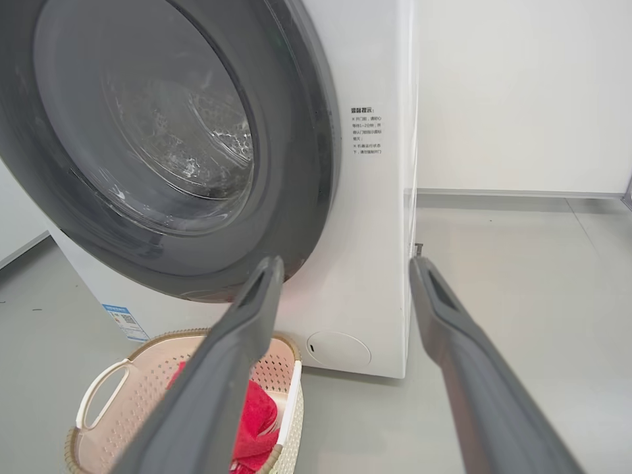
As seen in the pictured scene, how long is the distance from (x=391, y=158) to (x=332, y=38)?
0.113 metres

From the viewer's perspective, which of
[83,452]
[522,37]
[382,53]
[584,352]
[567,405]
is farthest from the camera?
[522,37]

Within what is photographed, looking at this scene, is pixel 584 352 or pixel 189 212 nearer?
pixel 189 212

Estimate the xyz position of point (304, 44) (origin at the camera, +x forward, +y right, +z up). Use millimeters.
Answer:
(254, -9, 146)

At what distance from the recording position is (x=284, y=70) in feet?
0.859

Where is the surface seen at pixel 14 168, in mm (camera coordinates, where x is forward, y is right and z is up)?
(424, -387, 88)

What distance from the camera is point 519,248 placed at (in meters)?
0.805

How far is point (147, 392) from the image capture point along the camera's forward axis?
503mm

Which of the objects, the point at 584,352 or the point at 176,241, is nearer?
the point at 176,241

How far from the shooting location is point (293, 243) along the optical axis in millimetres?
352

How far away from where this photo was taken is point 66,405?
0.601 metres

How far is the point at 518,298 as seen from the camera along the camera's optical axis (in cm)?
66.6

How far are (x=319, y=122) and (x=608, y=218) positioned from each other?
1.006 metres

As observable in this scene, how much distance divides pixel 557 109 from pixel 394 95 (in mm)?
711

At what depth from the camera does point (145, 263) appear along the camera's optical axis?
454 mm

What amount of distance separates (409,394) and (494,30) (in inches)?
30.71

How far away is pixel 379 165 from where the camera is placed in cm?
32.4

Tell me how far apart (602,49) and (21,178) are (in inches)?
42.36

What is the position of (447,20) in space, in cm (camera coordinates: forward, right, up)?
(72.3, 29.0, 48.1)

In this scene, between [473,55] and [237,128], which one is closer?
[237,128]

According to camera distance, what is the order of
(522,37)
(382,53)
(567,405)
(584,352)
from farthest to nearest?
(522,37) → (584,352) → (567,405) → (382,53)

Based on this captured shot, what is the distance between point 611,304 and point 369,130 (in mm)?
680

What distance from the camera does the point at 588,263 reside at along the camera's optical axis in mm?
722
